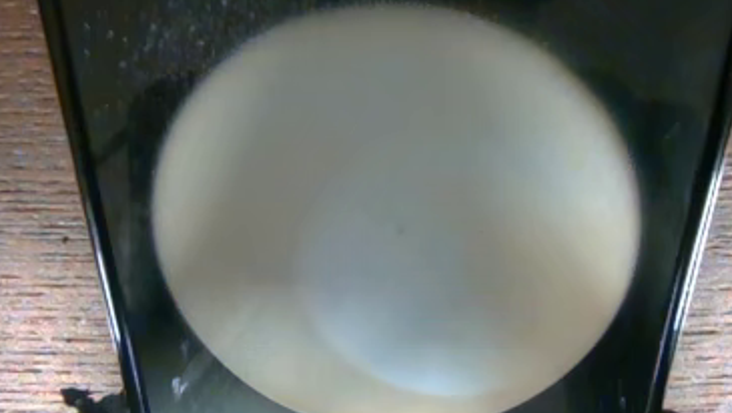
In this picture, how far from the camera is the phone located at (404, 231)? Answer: Depth: 7.5 centimetres.
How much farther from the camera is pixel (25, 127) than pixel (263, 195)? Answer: Looks like 3.5 centimetres.
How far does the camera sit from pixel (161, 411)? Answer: Maybe 8.7 centimetres.
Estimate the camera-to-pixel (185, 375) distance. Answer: I'd estimate 8.4 centimetres.
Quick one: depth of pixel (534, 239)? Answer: I'd say 7.6 centimetres.
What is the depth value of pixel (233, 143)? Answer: The depth is 7.3 centimetres.
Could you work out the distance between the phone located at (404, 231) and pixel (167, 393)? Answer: 3.8 centimetres
